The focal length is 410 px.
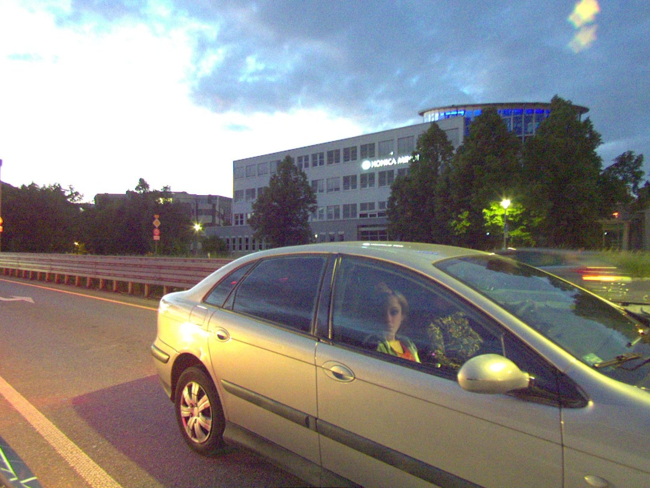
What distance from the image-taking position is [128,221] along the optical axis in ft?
200

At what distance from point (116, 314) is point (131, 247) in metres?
58.5

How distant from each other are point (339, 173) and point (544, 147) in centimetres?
2757

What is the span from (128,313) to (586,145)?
3093 centimetres

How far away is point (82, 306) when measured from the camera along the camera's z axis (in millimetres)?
10068

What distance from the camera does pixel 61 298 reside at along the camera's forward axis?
11.7 meters

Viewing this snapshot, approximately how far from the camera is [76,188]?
218 feet

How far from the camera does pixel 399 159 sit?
4900 centimetres

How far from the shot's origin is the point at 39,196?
5055cm

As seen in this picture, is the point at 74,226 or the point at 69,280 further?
the point at 74,226

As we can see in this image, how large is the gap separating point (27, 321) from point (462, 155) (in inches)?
1063

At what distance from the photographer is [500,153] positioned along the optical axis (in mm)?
29441

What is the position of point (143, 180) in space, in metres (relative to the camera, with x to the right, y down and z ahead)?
(-29.67, -10.11, 65.63)

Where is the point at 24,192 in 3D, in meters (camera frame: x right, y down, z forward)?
(-37.70, -6.24, 50.20)

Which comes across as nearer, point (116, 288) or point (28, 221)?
point (116, 288)

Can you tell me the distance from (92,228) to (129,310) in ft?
221

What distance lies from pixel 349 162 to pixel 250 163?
1816 cm

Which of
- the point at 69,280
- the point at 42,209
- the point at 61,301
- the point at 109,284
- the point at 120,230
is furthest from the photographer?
the point at 120,230

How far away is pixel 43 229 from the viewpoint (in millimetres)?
49602

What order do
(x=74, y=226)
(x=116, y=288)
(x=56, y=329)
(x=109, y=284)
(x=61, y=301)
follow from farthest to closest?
(x=74, y=226), (x=109, y=284), (x=116, y=288), (x=61, y=301), (x=56, y=329)

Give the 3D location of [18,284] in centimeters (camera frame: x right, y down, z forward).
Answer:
(-1232, 157, 1603)

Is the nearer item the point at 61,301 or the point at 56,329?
the point at 56,329

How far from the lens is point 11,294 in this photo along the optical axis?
41.5ft
